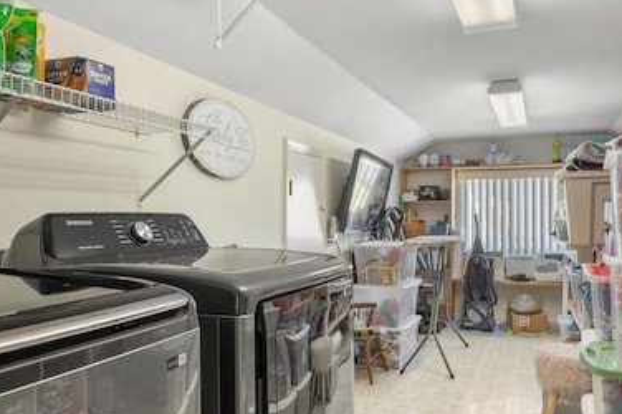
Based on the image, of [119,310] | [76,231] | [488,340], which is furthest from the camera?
[488,340]

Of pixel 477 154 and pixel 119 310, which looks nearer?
pixel 119 310

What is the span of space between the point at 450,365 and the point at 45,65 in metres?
3.76

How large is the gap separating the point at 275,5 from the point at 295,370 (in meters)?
1.74

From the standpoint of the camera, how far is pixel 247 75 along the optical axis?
2773mm

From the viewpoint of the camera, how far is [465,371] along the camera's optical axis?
4008 mm

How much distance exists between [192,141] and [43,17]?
30.4 inches

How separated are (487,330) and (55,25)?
510cm

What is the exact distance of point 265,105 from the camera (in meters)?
3.17

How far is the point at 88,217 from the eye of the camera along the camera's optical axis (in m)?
1.57

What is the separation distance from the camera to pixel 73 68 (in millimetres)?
1605

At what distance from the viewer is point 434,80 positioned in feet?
11.9

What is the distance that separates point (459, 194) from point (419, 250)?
137 cm

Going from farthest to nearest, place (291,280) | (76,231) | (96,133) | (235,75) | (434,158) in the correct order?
(434,158), (235,75), (96,133), (76,231), (291,280)

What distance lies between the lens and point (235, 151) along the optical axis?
2801 millimetres

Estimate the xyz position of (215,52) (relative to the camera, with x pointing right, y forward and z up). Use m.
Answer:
(-0.44, 2.44, 0.73)

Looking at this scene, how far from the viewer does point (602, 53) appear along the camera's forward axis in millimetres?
2981

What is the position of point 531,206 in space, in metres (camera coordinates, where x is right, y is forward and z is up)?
(2.76, 5.99, 0.01)

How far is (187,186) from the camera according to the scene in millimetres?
2465

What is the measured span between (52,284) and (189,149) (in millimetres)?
1256

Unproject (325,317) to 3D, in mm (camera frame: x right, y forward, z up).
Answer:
(45, 1454, -325)

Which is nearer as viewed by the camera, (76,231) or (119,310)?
(119,310)

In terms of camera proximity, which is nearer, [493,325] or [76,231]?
[76,231]
